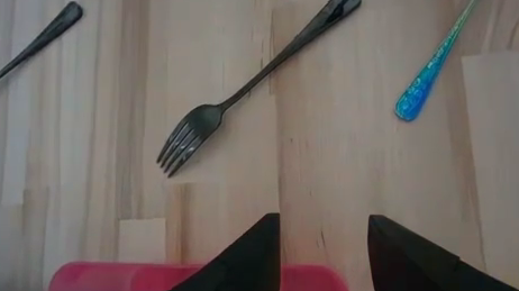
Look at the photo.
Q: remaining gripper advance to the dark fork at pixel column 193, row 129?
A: 178 mm
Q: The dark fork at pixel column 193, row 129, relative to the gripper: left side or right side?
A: Left
